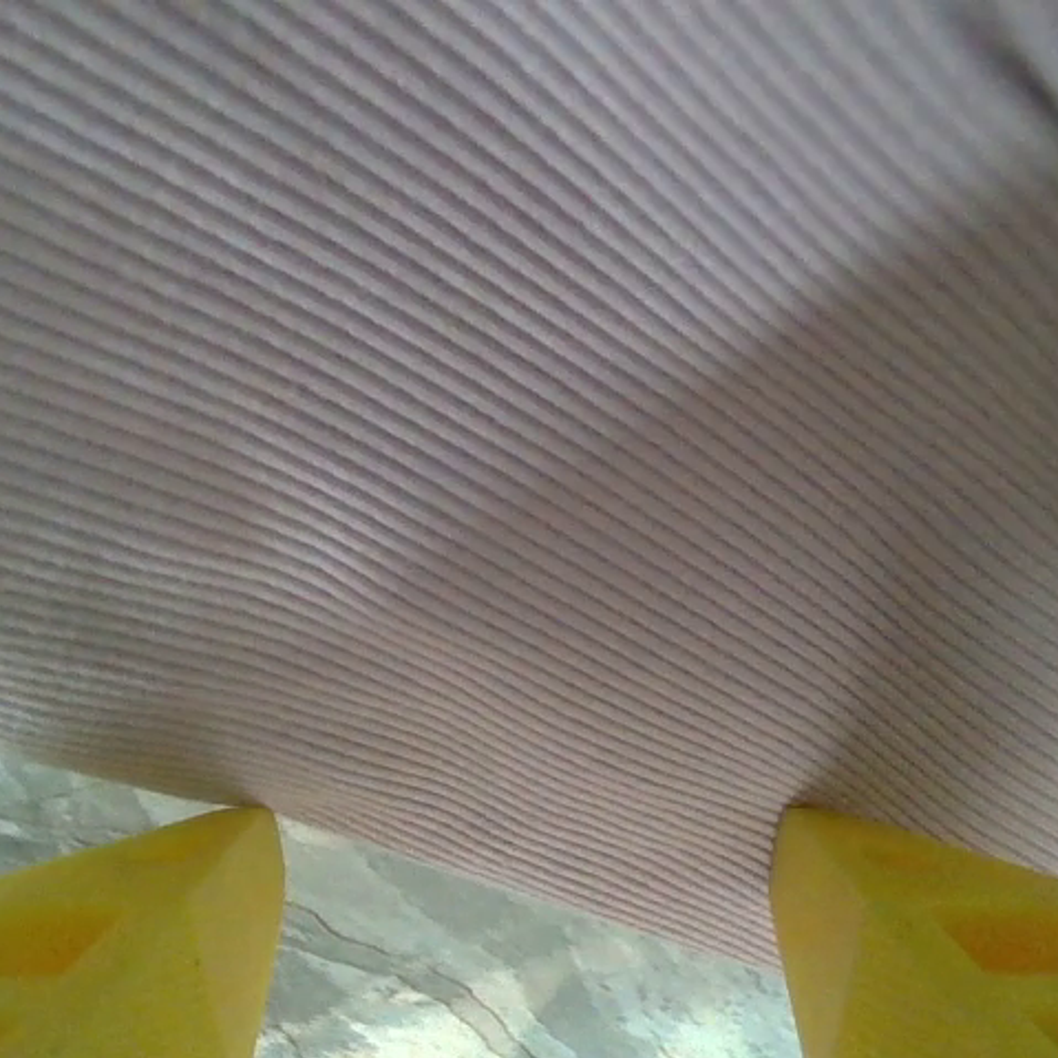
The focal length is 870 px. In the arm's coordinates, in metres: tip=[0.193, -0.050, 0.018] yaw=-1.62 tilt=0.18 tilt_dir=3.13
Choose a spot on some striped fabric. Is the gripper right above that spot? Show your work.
Striped fabric: at (526, 442)
Spot straight below the gripper: (526, 805)
Gap right in the picture ≈ 0.000 m
Gap up in the picture ≈ 0.047 m
Picture right, in the arm's axes = (cos(yaw), sin(yaw)) = (cos(-1.62), sin(-1.62)) = (-0.049, -0.999)
Picture up, in the arm's axes = (-sin(yaw), cos(yaw)) = (0.999, -0.049)
Move = gap right × picture right + gap up × picture up = 0.000 × (-0.049, -0.999) + 0.047 × (0.999, -0.049) = (0.047, -0.002) m
Goal = tip + move = (0.193, -0.050) + (0.047, -0.002) = (0.240, -0.052) m
Length of the move = √(0.047² + (-0.002)²) = 0.047 m
Lined up (within 0.02 m)? 0.047 ≥ 0.02, so no
